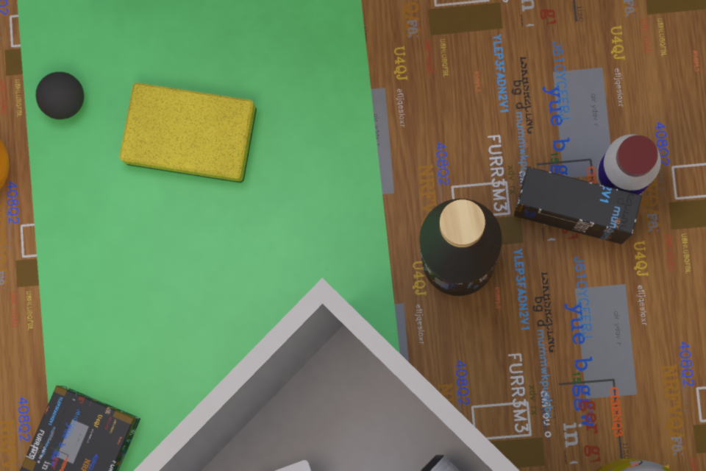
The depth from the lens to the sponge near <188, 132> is 1196 millimetres.
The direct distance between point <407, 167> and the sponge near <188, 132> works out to 183 millimetres.
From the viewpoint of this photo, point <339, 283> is 1198 millimetres away.
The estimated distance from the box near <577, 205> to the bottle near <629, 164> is 53 millimetres.
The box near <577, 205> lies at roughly 1126 millimetres from the camera.
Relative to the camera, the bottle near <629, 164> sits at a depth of 1100 millimetres.
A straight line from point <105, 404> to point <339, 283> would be 215 millimetres long.
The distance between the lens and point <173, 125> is 1197 millimetres.
